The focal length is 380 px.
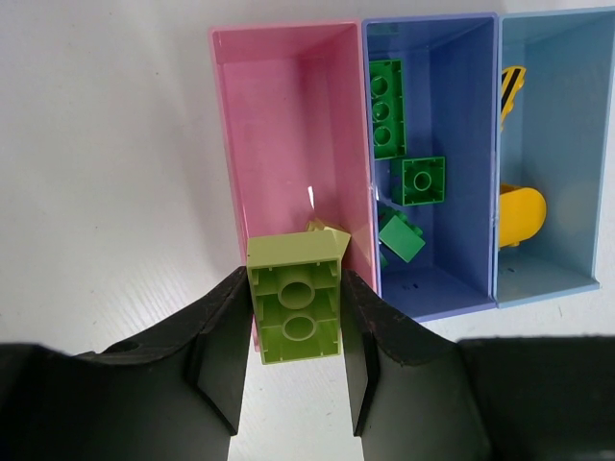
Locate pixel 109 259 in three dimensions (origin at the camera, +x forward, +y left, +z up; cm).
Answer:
(25.5, 13.7, -1.6)

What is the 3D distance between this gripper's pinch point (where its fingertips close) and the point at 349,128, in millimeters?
108

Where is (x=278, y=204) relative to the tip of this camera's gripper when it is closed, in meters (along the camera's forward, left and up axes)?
(0.115, 0.017, 0.039)

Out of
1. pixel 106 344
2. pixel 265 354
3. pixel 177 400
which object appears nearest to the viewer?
pixel 177 400

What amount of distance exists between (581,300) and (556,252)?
0.357 ft

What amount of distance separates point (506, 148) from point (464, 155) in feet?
0.242

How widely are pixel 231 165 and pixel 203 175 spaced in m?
0.069

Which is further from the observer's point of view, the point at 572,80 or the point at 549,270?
the point at 549,270

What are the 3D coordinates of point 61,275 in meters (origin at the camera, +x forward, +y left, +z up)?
(0.252, 0.168, -0.027)

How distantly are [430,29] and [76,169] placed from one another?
9.03 inches

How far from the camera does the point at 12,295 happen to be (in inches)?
9.82

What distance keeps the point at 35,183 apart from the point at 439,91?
0.888ft

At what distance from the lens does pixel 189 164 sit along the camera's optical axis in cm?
25.0

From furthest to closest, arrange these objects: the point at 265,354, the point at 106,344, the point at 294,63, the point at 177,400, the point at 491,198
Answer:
the point at 106,344, the point at 294,63, the point at 491,198, the point at 265,354, the point at 177,400

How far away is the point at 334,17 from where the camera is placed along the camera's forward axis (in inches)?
9.65

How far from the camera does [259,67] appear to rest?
0.241 meters

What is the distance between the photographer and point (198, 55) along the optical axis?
0.236 metres

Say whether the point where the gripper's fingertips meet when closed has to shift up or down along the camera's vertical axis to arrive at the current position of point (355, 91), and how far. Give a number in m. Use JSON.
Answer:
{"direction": "up", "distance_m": 0.092}

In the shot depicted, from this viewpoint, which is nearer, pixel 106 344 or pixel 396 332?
pixel 396 332

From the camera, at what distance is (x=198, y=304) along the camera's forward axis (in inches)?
4.10

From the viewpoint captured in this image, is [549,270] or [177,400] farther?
[549,270]

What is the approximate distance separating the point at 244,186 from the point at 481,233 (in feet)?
0.511

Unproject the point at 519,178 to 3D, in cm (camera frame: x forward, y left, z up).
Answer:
(29.1, -16.3, 4.5)

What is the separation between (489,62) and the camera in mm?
200

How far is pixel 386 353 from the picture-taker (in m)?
0.065

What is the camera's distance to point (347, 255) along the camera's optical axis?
0.258 m

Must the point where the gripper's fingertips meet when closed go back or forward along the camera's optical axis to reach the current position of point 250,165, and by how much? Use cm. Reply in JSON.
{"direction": "forward", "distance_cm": 10.5}
